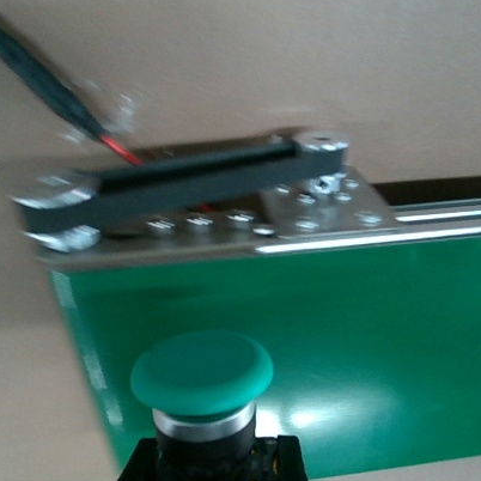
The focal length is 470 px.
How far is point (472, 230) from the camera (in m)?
0.17
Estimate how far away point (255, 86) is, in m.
0.20
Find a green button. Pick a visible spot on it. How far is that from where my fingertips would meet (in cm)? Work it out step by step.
Where the fingertips would meet: at (218, 462), depth ≈ 16.4 cm
Green button: at (202, 372), depth ≈ 12.5 cm
Forward = object depth - fingertip depth = 12.5 - 16.4 = -3.9 cm
Right of the fingertips ≈ -0.2 cm
Down from the fingertips ≈ -3.9 cm
Straight-line distance = sqrt(forward^2 + right^2 + down^2) = sqrt((-3.9)^2 + (-0.2)^2 + (-3.9)^2) = 5.5 cm
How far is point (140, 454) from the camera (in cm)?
14.6
